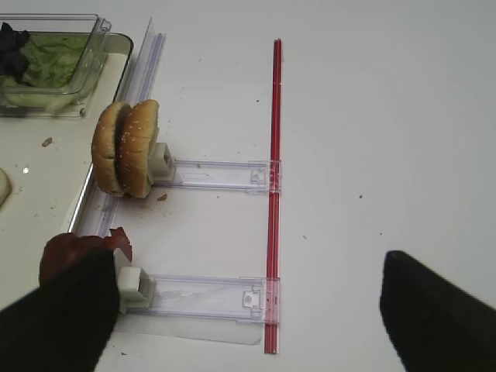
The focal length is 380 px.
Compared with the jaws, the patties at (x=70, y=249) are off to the left.
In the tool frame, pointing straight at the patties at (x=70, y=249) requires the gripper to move down.
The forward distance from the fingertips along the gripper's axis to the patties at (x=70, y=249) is 15 centimetres.
